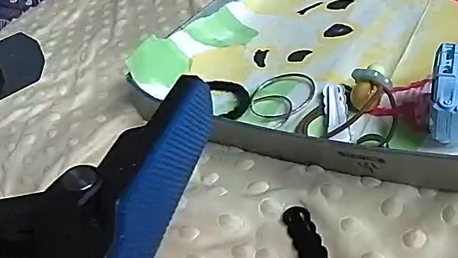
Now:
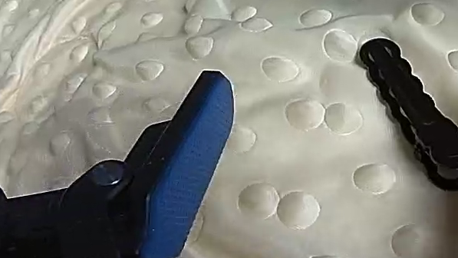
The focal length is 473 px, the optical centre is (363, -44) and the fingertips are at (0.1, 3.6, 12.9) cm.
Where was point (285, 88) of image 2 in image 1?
[232, 235]
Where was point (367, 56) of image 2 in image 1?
[287, 218]
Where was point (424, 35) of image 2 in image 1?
[327, 206]
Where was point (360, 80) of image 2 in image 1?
[282, 233]
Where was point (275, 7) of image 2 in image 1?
[231, 176]
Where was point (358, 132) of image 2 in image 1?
out of view
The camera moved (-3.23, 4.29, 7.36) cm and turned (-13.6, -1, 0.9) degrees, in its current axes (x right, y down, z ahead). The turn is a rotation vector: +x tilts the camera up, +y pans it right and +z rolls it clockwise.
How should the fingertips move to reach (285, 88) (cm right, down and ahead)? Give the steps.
In image 1: (232, 235)
Lens distortion: too large to triangulate
Estimated depth ≈ 14.1 cm
Right of the camera ≈ -2.4 cm
Down from the camera ≈ 4.1 cm
Offset = (right, down, depth) − fingertips = (-2.4, 4.1, 14.1) − (0.1, 3.6, 12.9) = (-2.5, 0.5, 1.2) cm
If I closed now, would that point be between the fingertips? maybe
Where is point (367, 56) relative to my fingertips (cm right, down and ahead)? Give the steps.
In image 1: (287, 218)
Lens distortion: too large to triangulate
Estimated depth ≈ 15.1 cm
Right of the camera = (x − centre x) × depth / focal length = (367 − 363) × 15.1 / 473 = 0.1 cm
Down from the camera = (y − centre y) × depth / focal length = (56 − (-44)) × 15.1 / 473 = 3.2 cm
Offset = (right, down, depth) − fingertips = (0.1, 3.2, 15.1) − (0.1, 3.6, 12.9) = (0.0, -0.4, 2.2) cm
If I closed now, would that point be between the fingertips? no
